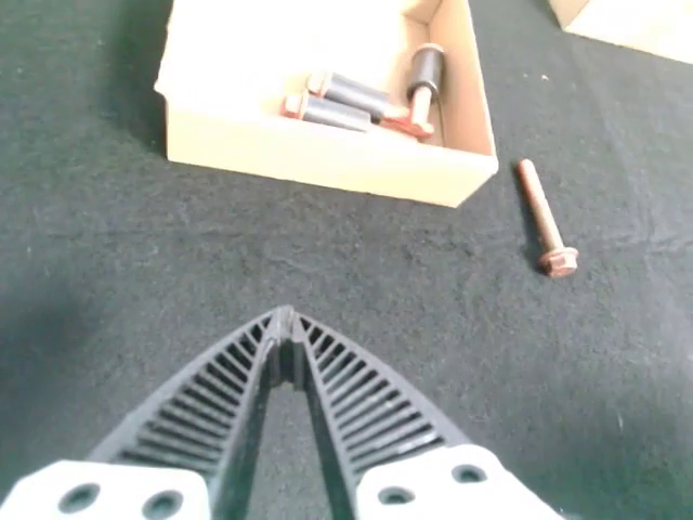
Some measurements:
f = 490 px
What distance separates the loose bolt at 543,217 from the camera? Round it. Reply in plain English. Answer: I'd say 28 cm.
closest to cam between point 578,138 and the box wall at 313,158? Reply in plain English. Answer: The box wall at 313,158 is closer to the camera.
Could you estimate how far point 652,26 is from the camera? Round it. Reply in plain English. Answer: 40 cm.
